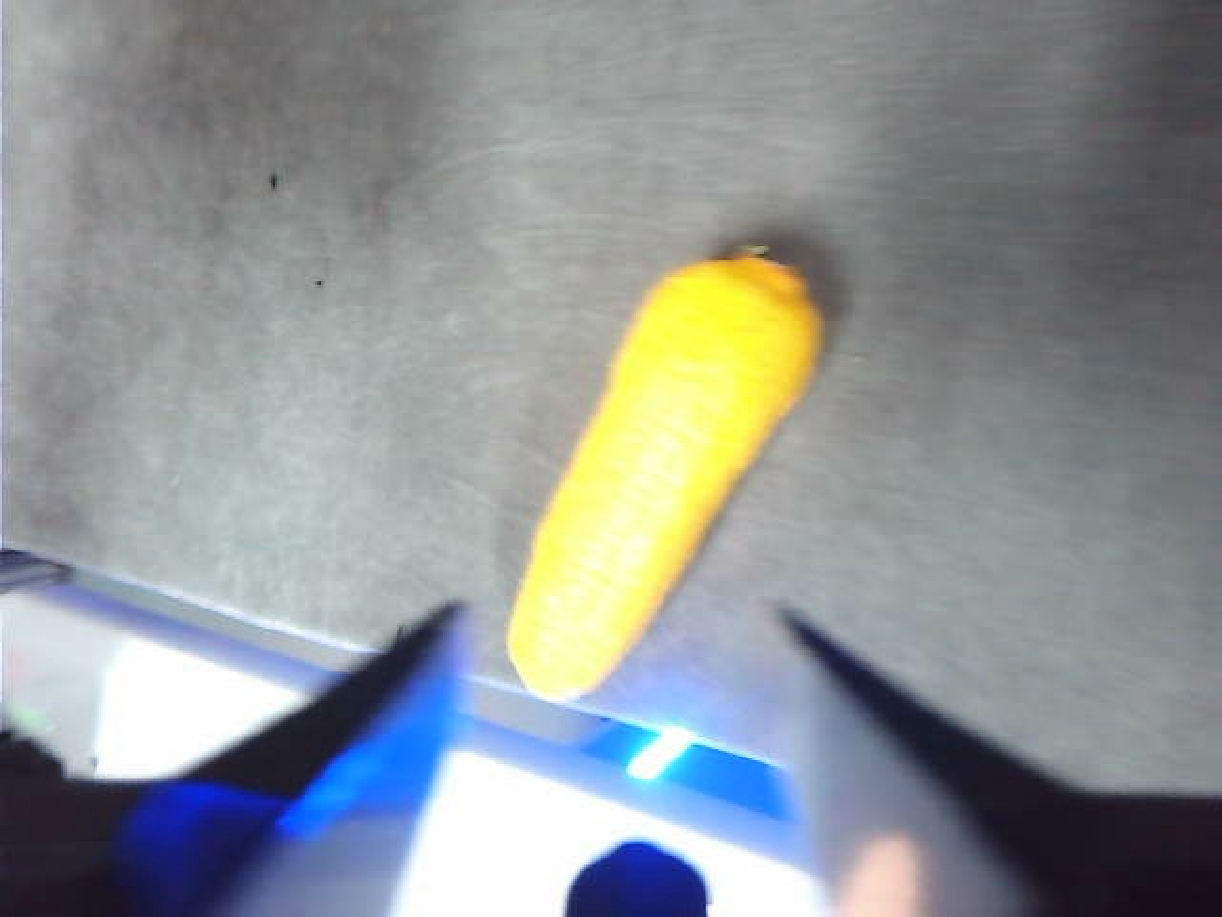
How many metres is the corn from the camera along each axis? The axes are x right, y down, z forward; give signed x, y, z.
(0.012, 0.005, 0.219)
